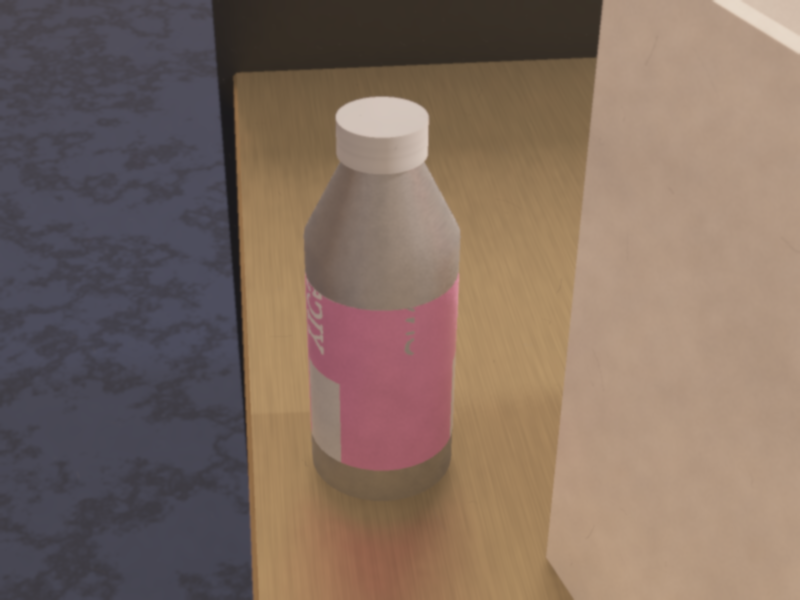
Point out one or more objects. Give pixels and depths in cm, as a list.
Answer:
- bottle [381,308]: 41.9 cm

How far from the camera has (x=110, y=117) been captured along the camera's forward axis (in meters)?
2.19

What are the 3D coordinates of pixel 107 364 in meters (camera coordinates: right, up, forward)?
(-0.370, -0.082, 1.599)

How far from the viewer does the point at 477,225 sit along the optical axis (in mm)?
633

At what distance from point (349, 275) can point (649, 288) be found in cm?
11.3

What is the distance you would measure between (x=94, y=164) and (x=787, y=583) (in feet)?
6.10

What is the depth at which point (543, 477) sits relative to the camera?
0.48 meters

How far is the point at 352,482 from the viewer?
46.5cm

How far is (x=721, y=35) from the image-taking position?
0.28 metres

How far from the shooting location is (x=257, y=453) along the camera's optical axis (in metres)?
0.49

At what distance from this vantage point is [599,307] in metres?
0.37

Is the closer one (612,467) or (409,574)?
(612,467)

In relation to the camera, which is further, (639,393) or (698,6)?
(639,393)

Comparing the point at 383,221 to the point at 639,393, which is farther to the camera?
the point at 383,221

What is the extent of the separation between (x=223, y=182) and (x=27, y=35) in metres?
0.75

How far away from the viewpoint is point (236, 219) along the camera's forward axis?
0.84 metres

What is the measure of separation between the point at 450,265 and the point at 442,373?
44mm

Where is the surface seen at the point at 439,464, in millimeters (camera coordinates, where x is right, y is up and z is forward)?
(15, -61, 471)
